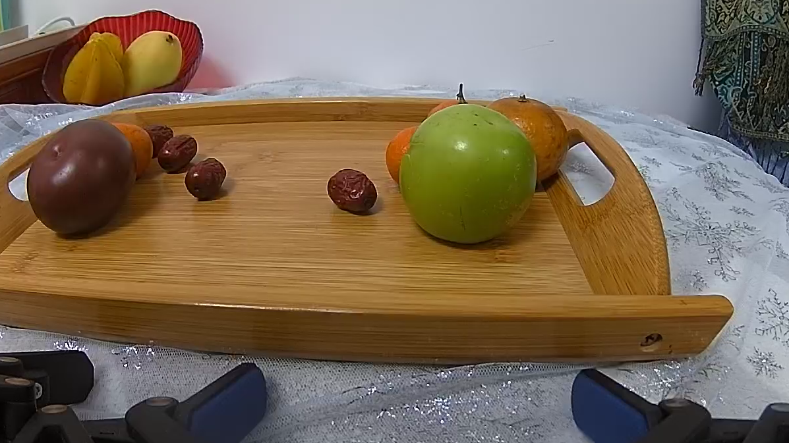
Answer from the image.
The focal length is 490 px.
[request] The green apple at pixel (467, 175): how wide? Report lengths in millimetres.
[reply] Roughly 58mm.
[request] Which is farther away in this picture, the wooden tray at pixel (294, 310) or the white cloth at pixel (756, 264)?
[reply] The white cloth.
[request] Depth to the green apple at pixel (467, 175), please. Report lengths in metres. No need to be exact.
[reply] Estimated at 0.19m.
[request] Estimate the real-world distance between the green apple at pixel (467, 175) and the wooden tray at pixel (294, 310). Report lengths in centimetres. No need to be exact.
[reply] About 8cm, straight-line.
